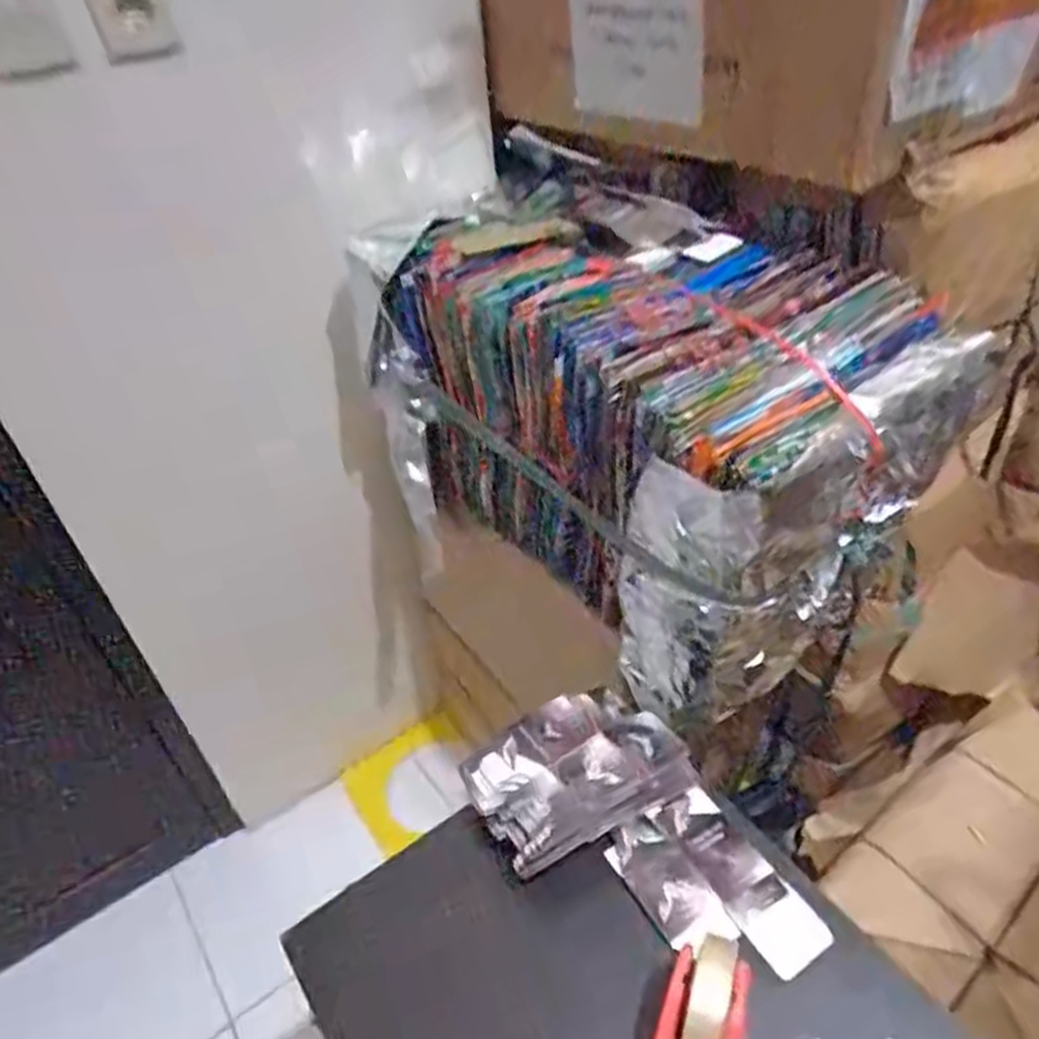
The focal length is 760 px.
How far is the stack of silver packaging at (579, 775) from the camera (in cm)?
72.5
